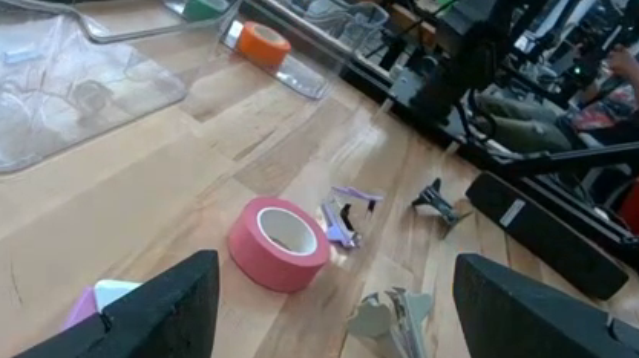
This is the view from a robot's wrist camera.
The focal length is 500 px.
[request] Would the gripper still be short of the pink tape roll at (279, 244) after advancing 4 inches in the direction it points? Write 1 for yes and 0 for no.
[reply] 1
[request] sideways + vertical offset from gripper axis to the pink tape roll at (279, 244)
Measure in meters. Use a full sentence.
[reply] Aligning the claw with the pink tape roll at (279, 244) in the gripper frame takes 0.02 meters to the left and 0.08 meters down.
